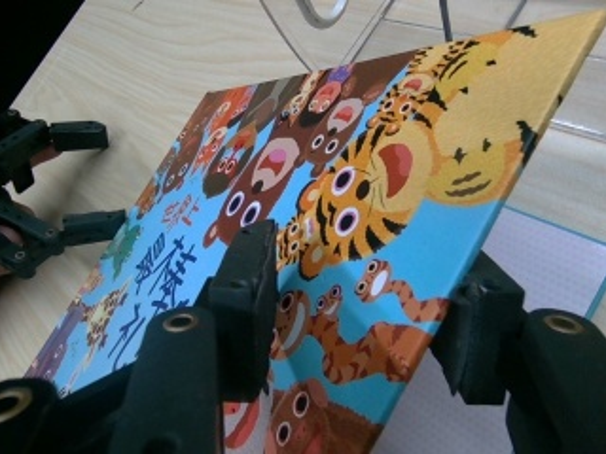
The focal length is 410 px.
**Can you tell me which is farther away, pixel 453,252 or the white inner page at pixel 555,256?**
The white inner page at pixel 555,256

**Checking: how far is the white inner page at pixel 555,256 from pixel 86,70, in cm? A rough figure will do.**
44 centimeters

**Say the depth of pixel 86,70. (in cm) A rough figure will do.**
42 centimeters

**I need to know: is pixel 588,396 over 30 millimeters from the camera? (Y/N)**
Y

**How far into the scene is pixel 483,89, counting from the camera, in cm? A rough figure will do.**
9 centimeters

